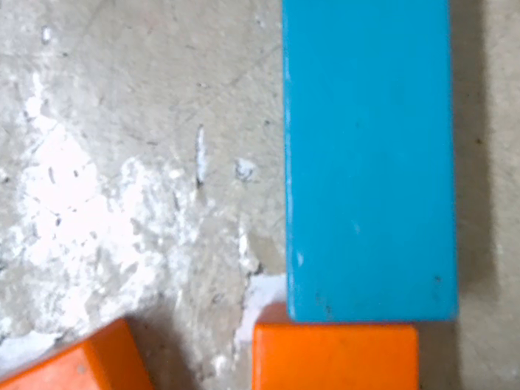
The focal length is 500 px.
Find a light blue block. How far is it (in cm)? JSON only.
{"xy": [369, 181], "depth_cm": 8.5}
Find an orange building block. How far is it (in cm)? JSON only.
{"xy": [335, 375], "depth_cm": 8.5}
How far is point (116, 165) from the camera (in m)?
0.10
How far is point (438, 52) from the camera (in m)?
0.09
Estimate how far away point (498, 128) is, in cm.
9.9
